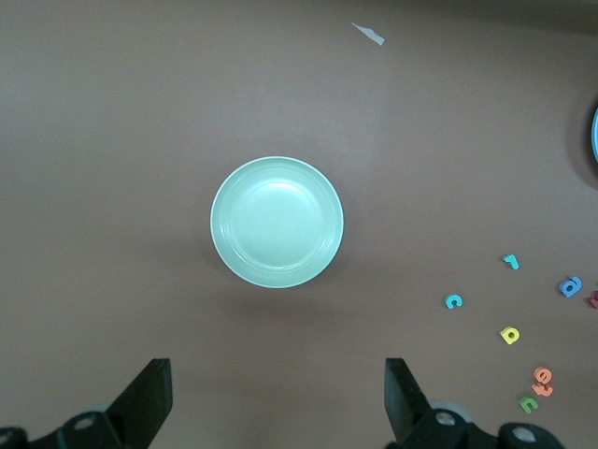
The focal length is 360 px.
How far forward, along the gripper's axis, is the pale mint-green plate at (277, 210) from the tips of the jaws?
39.9 centimeters
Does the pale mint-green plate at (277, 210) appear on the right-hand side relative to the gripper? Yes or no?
No
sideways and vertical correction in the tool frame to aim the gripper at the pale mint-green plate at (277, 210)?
2.9 centimeters to the left; 5.4 centimeters up
